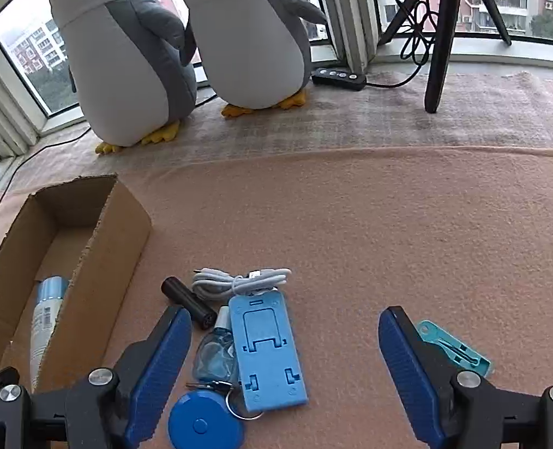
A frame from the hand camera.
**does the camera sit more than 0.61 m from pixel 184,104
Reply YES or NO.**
NO

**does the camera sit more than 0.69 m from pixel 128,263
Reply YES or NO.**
NO

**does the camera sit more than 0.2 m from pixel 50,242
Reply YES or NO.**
YES

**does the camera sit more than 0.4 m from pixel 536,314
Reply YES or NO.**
NO

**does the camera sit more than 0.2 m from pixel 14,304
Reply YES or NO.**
YES

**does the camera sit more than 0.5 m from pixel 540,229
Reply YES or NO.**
NO

